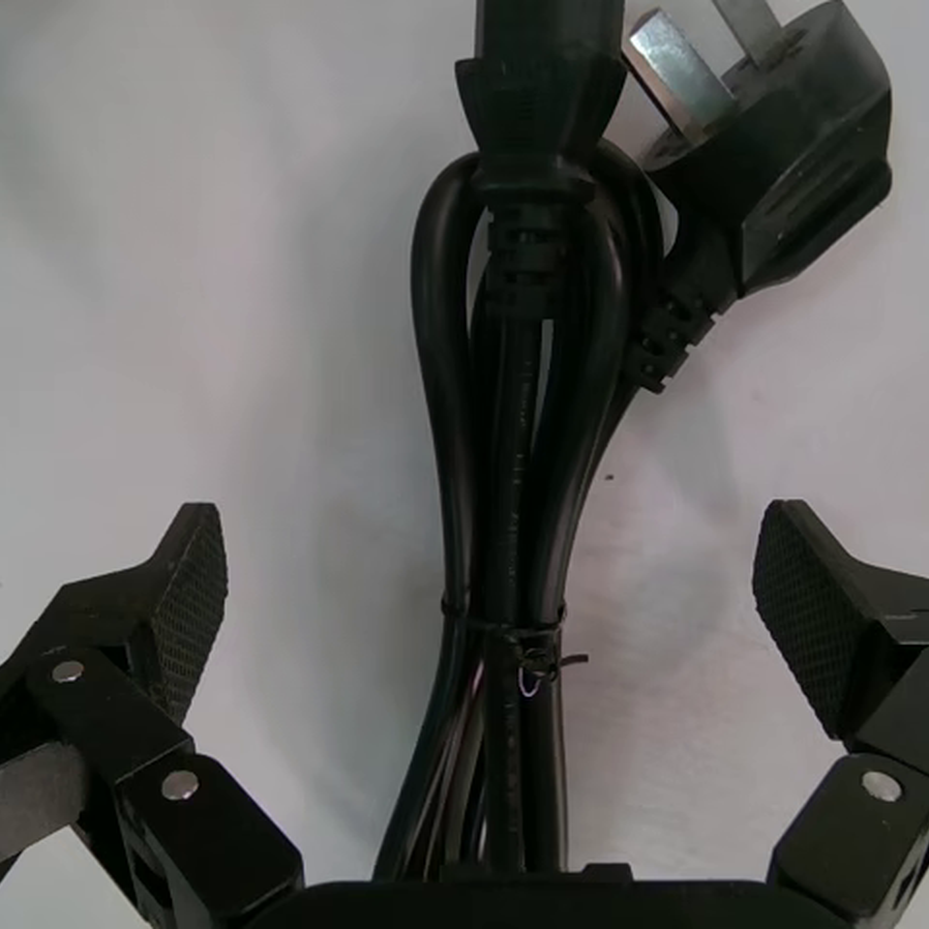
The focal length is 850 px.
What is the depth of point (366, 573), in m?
0.19
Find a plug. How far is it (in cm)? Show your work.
Location: (769, 169)
Edge pixels: (667, 196), (888, 195)
Size in pixels = sqrt((888 - 667)^2 + (196 - 195)^2) = 221 px
Physical size ≈ 3.3 cm
Depth = focal length * physical size / size in pixels = 850 * 3.3 / 221 = 12.7 cm
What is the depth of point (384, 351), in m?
0.18
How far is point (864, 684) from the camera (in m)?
0.12
